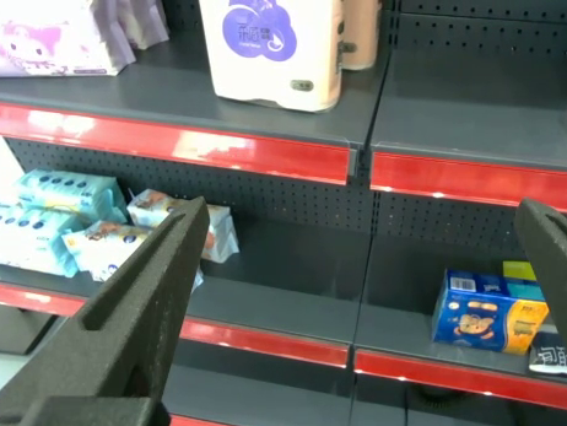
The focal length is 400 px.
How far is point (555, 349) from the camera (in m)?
0.644
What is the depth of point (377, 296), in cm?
74.4
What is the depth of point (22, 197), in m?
0.788
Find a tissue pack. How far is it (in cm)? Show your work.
Location: (491, 307)
Edge pixels: (438, 304), (543, 321)
Apparent span = √((543 − 438)² + (321 − 304)²) = 106 px
Actual span ≈ 16.1 cm
Distance = focal length × actual span ÷ apparent span = 400 × 16.1 ÷ 106 = 60.8 cm
